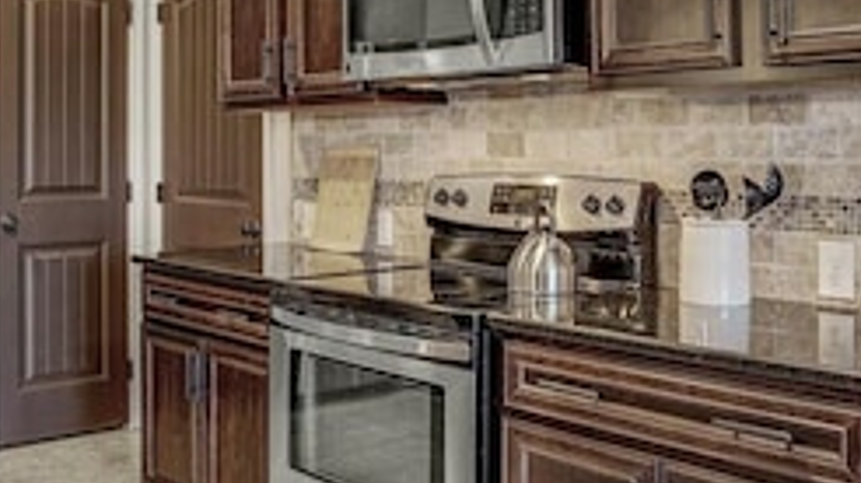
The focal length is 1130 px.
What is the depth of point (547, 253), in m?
2.701
